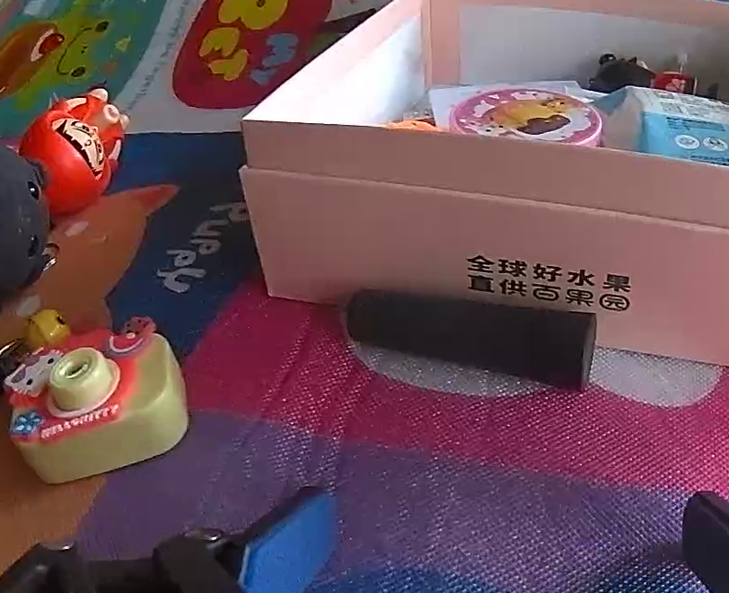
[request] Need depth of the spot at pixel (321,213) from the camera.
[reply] 20.5cm.
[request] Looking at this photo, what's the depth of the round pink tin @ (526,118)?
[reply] 23.1cm.
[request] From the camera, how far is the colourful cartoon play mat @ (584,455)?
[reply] 16.6cm.
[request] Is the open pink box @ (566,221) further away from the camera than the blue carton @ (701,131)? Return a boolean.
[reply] False
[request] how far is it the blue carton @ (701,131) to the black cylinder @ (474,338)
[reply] 11.5cm.
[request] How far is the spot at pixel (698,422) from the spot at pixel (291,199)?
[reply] 13.8cm.
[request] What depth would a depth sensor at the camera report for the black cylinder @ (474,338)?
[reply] 18.9cm.
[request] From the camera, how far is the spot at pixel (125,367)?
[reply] 18.3cm.
